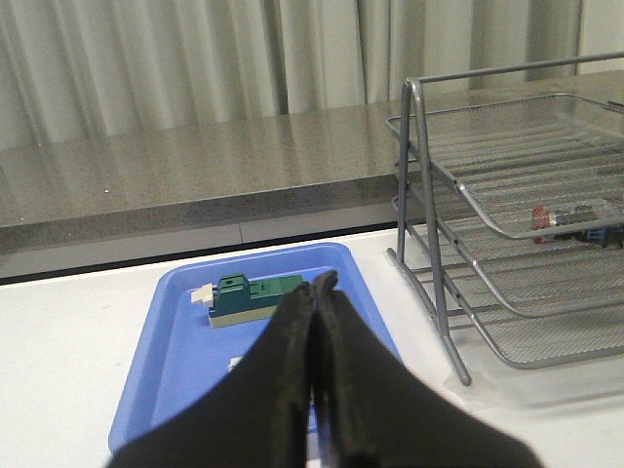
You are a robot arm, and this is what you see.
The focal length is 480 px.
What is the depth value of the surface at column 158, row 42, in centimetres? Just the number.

118.5

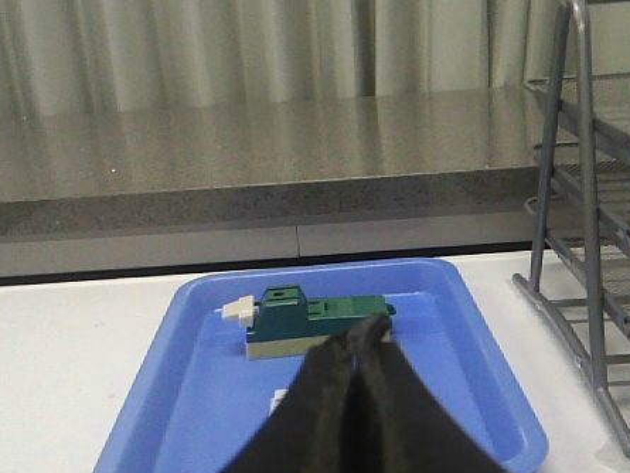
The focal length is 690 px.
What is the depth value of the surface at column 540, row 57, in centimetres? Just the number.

124.9

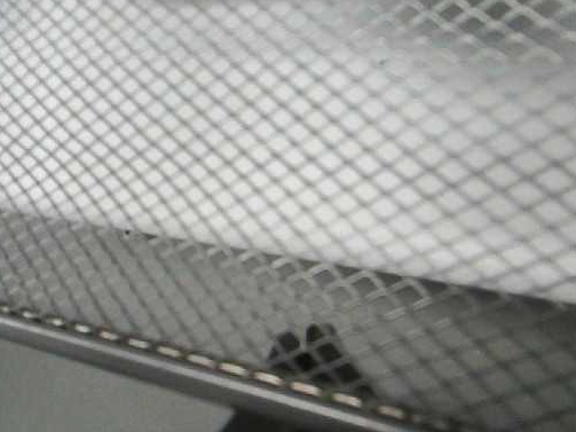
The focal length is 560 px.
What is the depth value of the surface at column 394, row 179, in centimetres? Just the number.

15.1

